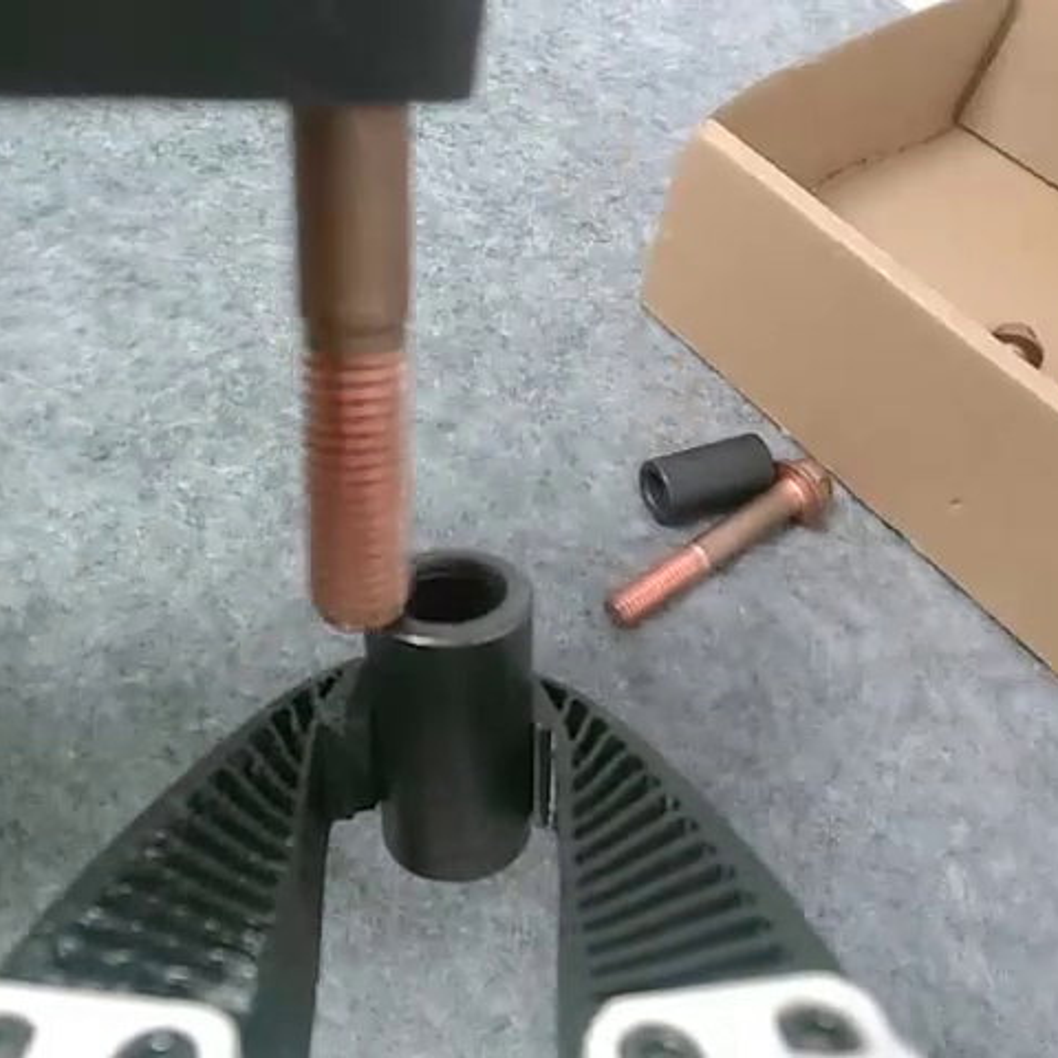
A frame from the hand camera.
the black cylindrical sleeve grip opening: 0.8 inches
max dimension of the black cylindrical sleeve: 1.6 inches
